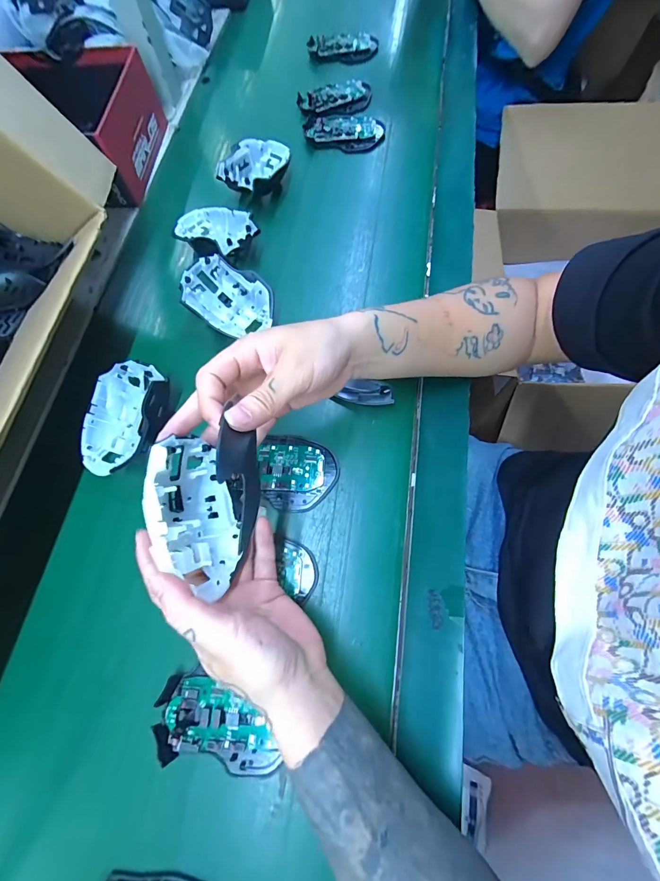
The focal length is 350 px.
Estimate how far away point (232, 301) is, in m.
0.380
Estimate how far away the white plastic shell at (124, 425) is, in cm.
35.9
